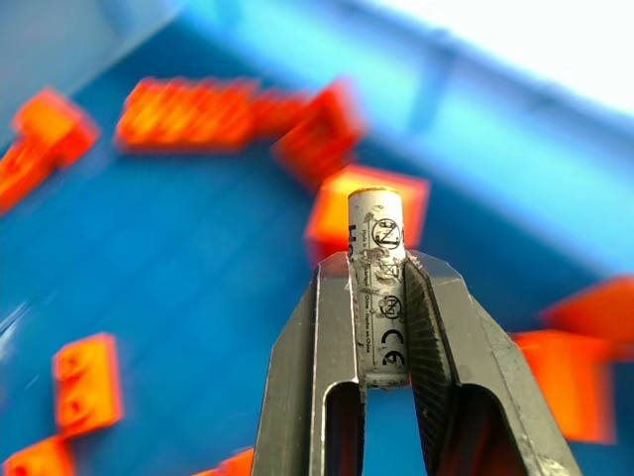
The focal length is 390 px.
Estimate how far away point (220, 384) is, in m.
0.140
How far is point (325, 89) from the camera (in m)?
0.176
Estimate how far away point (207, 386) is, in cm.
14.0
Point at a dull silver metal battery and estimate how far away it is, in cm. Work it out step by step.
Pixel: (376, 288)
Opposite edges: (375, 188), (380, 386)
Span in pixels = √((380 − 375)² + (386 − 188)²) = 198 px
Real span ≈ 4.9 cm
Distance = focal length × real span / span in pixels = 390 × 4.9 / 198 = 9.7 cm
